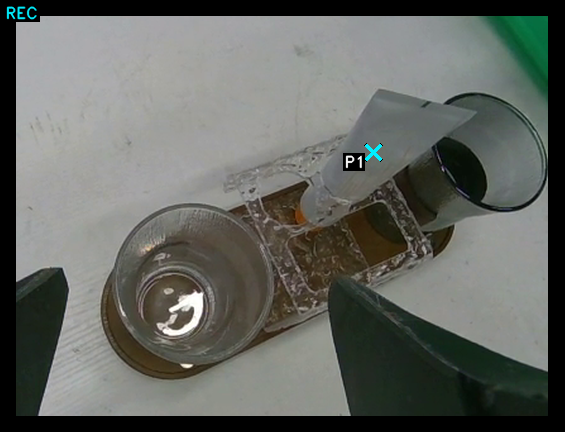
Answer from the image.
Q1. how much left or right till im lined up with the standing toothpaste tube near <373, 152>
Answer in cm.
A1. right by 9.1 cm

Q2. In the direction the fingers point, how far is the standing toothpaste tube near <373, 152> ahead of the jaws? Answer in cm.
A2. 12.3 cm

